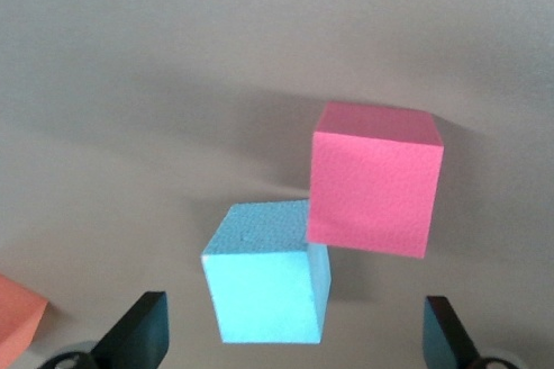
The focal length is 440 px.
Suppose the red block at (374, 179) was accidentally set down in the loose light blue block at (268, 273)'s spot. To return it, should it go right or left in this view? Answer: right
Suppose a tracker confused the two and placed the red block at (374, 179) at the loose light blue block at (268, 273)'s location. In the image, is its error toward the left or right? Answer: left
